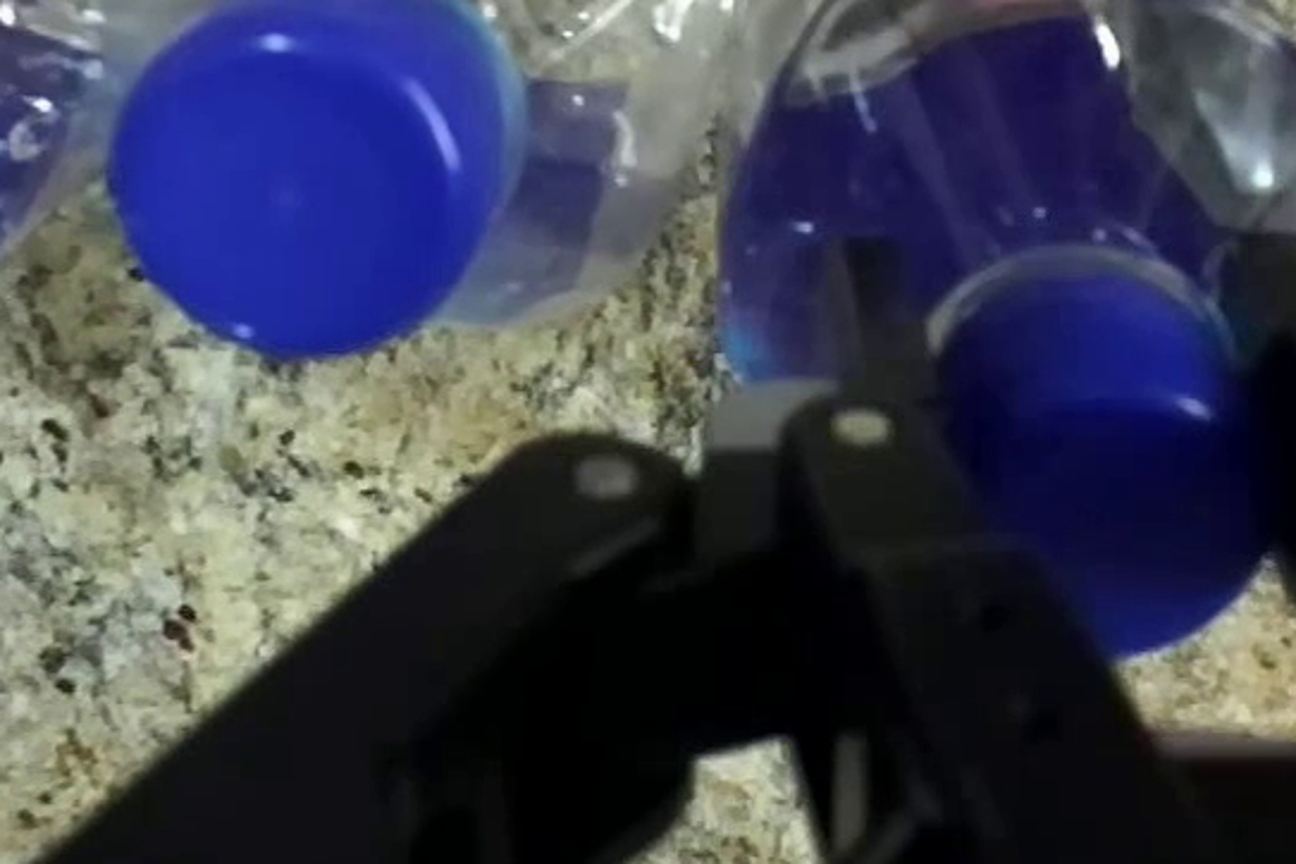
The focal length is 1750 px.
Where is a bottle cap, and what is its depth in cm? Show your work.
Position in the image: (1096, 423)
Endpoints: (1065, 275), (1142, 651)
Span in pixels = sqrt((1142 - 1065)^2 + (651 - 275)^2) = 384 px
Real span ≈ 3.3 cm
Depth = focal length * real span / span in pixels = 1750 * 3.3 / 384 = 15.0 cm
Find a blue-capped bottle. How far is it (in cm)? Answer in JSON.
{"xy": [1032, 101], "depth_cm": 17.2}
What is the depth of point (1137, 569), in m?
0.148
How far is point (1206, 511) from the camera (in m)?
0.146
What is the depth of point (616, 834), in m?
0.119
